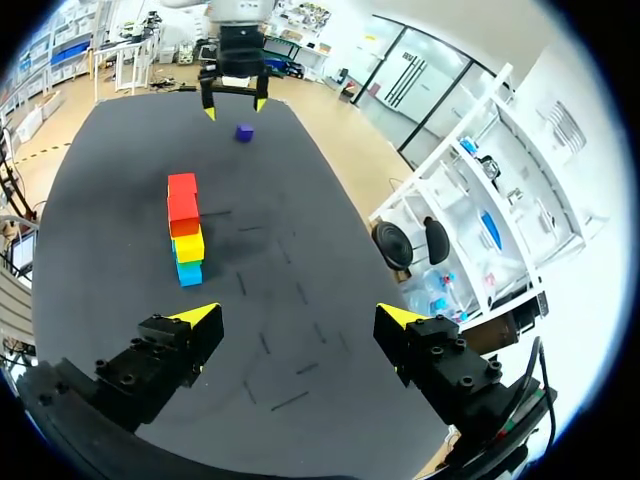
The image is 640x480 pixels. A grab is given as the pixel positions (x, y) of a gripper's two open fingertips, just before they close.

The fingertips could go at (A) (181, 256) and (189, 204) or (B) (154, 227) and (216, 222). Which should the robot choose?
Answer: B

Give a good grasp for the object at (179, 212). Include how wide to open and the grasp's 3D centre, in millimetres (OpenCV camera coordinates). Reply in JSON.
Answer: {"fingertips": [[160, 224], [206, 220]], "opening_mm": 53, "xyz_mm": [-131, -12, 199]}

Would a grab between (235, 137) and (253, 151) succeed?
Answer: No

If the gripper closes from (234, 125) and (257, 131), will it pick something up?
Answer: No

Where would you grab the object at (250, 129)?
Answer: [[231, 132], [255, 138]]

